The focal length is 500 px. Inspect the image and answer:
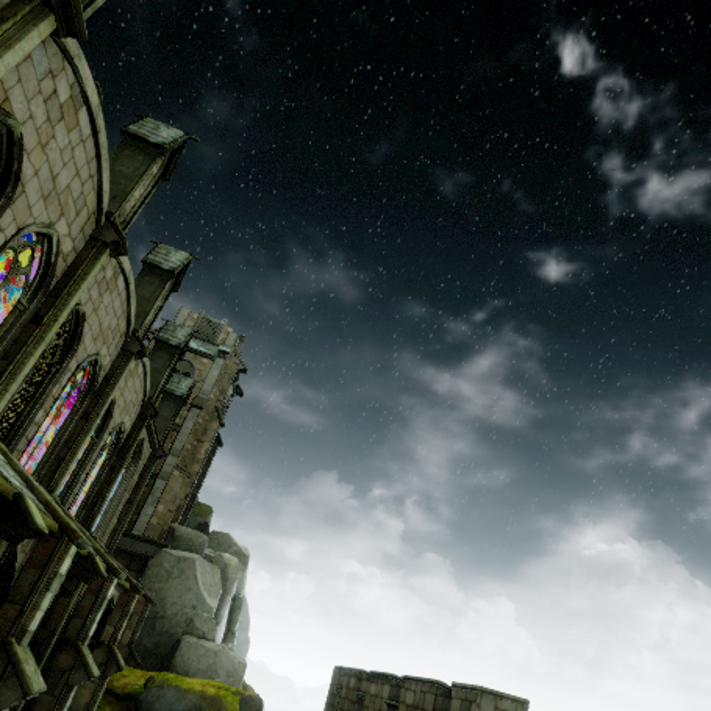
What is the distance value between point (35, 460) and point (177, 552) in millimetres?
14998

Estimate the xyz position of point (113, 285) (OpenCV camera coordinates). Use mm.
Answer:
(-7909, -2148, 16875)

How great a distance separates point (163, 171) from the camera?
17.2 m

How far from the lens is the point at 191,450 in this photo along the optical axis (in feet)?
111

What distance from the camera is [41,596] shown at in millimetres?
9798

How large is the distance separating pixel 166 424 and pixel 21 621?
2123 centimetres

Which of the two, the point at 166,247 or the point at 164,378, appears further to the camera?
the point at 164,378

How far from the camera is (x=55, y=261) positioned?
13.0m

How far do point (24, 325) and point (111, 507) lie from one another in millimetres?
16829

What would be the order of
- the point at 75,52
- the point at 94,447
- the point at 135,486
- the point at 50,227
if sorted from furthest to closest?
the point at 135,486
the point at 94,447
the point at 50,227
the point at 75,52

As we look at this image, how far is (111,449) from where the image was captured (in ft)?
74.3

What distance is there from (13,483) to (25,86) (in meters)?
7.47

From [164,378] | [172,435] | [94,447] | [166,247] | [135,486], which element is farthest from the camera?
[172,435]

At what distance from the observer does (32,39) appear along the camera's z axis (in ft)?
30.5

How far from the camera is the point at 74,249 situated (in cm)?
1378

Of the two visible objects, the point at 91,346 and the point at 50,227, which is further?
the point at 91,346

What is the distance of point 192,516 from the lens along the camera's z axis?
38.7 meters

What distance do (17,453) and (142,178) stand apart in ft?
28.9

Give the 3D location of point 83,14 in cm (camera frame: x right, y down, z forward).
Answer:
(-492, -607, 990)

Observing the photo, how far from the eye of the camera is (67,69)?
37.2 feet

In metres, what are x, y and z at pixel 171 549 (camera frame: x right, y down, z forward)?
(-11.27, 12.04, 29.75)

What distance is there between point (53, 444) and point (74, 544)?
24.2ft
